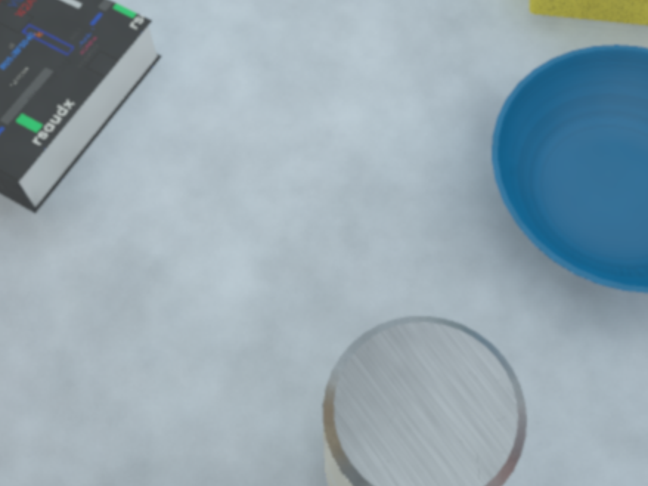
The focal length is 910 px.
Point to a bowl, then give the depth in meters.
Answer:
[635,169], 0.488 meters

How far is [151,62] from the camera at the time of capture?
0.523 m

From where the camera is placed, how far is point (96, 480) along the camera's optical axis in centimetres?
42.7

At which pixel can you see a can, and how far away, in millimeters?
(419,430), 324 millimeters

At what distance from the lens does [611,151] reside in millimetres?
493

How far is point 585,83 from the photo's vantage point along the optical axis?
0.492 meters

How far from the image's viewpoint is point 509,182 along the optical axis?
1.528 ft

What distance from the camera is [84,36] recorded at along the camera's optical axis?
0.493 m

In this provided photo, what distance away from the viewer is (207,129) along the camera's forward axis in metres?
0.506

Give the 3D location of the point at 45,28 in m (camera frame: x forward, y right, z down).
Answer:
(0.495, -0.152, -0.117)

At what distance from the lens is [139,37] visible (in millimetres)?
498
